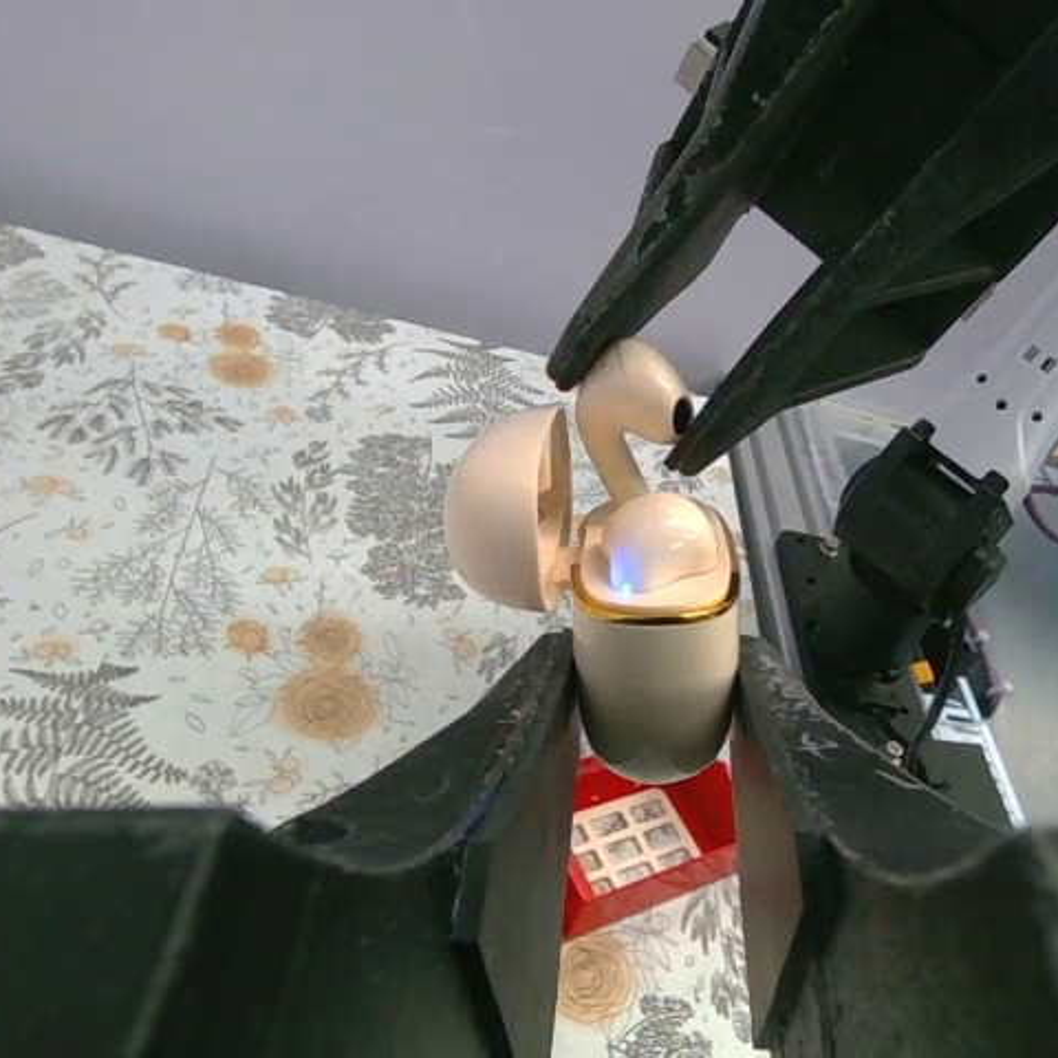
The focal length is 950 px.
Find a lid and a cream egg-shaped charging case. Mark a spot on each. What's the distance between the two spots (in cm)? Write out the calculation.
Lid: at (508, 486), depth ≈ 11.6 cm
Cream egg-shaped charging case: at (657, 638), depth ≈ 11.7 cm
Gap in the image plane ≈ 2.6 cm
Depth gap = 11.7 − 11.6 = 0.1 cm
Total distance = √(gap in the image plane² + depth gap²) = √(2.6² + 0.1²) = 2.6 cm
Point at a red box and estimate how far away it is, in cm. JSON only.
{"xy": [600, 913], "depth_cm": 39.3}
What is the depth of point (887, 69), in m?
0.17
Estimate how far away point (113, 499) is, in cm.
49.9
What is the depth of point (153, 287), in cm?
65.4
